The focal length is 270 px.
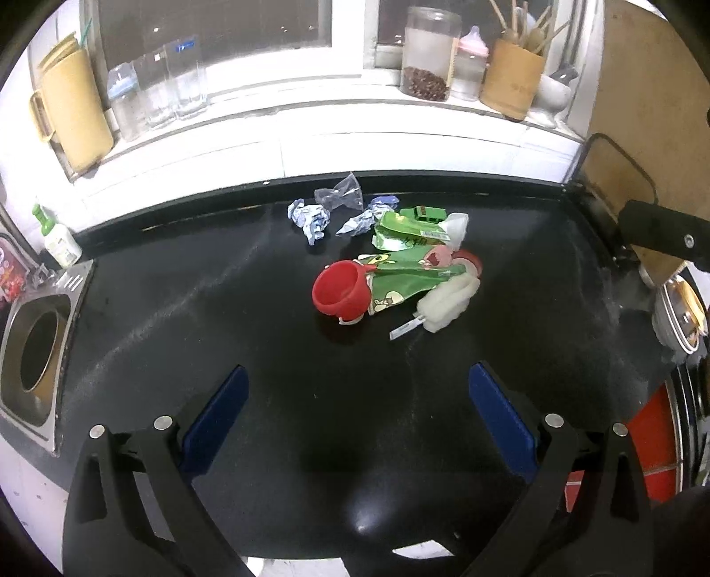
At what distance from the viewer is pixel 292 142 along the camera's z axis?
379 mm

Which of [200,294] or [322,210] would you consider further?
[322,210]

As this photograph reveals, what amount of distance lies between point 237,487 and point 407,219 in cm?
40.0

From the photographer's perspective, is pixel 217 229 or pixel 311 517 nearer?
pixel 311 517

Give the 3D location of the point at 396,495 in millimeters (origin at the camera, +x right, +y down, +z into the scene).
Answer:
(40, 212, 217)

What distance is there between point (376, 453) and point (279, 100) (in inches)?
19.10

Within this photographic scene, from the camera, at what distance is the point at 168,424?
0.062 m

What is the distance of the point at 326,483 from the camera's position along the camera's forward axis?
224 mm

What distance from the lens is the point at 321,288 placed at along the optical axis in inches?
12.55

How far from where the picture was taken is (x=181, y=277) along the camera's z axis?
1.173 ft

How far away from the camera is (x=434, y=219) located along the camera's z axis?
41.0cm

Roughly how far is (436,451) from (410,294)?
0.613 feet

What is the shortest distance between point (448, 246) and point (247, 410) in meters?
0.343

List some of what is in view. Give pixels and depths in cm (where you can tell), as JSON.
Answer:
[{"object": "red cup", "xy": [340, 291]}, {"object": "steel sink", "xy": [33, 355]}, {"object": "clear plastic cup", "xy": [342, 198]}, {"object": "black worktop", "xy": [222, 320], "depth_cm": 32.2}, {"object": "wooden board", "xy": [652, 111]}]

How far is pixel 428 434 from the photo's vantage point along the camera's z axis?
256mm

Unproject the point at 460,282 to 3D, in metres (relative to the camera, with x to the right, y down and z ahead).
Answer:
(0.124, -0.006, 0.309)

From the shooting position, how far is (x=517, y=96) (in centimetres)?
32.2

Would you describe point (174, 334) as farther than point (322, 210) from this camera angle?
No
